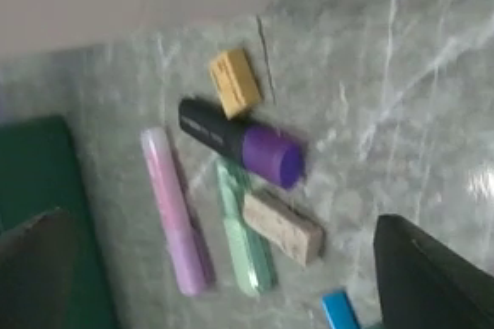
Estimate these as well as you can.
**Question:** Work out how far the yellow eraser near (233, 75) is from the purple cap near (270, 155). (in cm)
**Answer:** 4.9 cm

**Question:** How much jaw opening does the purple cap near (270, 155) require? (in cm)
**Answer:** 2.6 cm

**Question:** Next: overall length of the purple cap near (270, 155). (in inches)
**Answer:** 1.4 in

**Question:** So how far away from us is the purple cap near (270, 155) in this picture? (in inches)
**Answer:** 13.5 in

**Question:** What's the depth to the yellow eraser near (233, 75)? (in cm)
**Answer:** 36.0 cm

